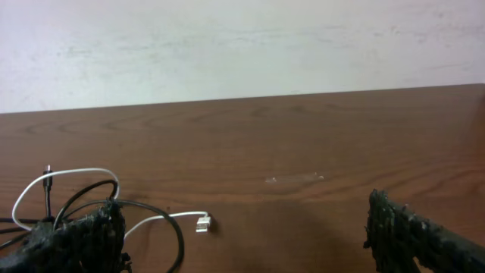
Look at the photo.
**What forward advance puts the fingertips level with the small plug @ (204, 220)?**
~16.0 cm

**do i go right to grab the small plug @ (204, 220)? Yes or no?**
No

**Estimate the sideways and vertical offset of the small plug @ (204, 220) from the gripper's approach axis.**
Left by 4.5 cm / down by 15.1 cm

